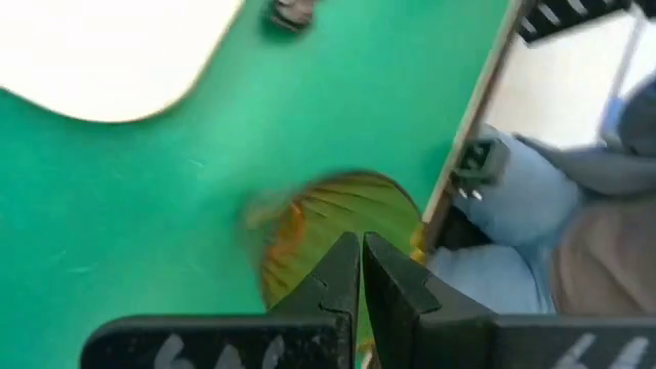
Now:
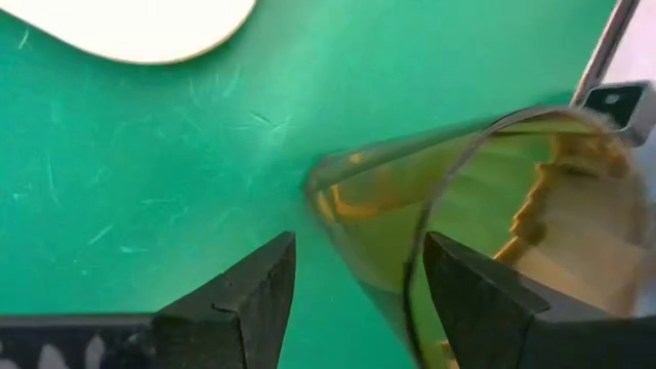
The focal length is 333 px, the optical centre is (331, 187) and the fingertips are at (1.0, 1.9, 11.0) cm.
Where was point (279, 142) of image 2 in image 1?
[212, 182]
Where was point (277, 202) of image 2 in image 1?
[210, 229]
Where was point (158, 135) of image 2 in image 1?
[116, 177]
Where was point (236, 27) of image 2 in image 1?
[183, 96]
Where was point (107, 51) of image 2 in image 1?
[77, 113]
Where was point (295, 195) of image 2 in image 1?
[226, 223]
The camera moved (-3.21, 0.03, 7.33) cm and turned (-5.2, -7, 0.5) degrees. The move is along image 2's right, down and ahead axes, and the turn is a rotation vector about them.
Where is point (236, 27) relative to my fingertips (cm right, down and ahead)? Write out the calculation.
Same point in image 1: (183, 96)
Lens distortion: small
Without the rotation = (183, 96) rotated by (5.2, 7, -0.5) degrees = (225, 69)
Parallax in y = 69 - 27 = 42 px
Pixels from centre = 69 - 187 = -118 px
Depth = (focal length × move down - pixels from centre × move ahead) / parallax = (333 × 0.03 - (-118) × 7.33) / 42 = (9.99 - (-864.94)) / 42 = 874.93 / 42 = 20.8 cm
Right of the camera = (x - centre x) × depth / focal length = (236 - 331) × 20.8 / 333 = -5.9 cm
Down from the camera = (y - centre y) × depth / focal length = (27 - 187) × 20.8 / 333 = -10.0 cm
Offset = (right, down, depth) - fingertips = (-5.9, -10.0, 20.8) - (1.0, 1.9, 11.0) = (-6.9, -11.9, 9.8) cm
Between the fingers? no
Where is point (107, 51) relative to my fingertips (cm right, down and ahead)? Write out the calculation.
Same point in image 1: (77, 113)
Lens distortion: small
Without the rotation = (77, 113) rotated by (5.2, 7, -0.5) degrees = (131, 90)
Parallax in y = 90 - 51 = 39 px
Pixels from centre = 90 - 187 = -97 px
Depth = (focal length × move down - pixels from centre × move ahead) / parallax = (333 × 0.03 - (-97) × 7.33) / 39 = (9.99 - (-711.01)) / 39 = 721 / 39 = 18.5 cm
Right of the camera ≈ -12.6 cm
Down from the camera ≈ -7.7 cm
Offset = (right, down, depth) - fingertips = (-12.6, -7.7, 18.5) - (1.0, 1.9, 11.0) = (-13.6, -9.6, 7.5) cm
Between the fingers? no
